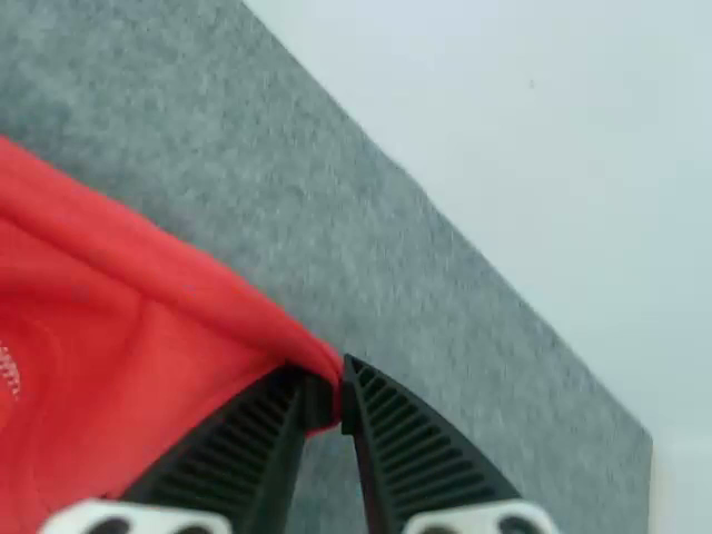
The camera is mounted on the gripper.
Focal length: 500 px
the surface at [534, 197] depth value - 387 mm.
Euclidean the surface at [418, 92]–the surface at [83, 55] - 215 mm.
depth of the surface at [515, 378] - 444 mm.
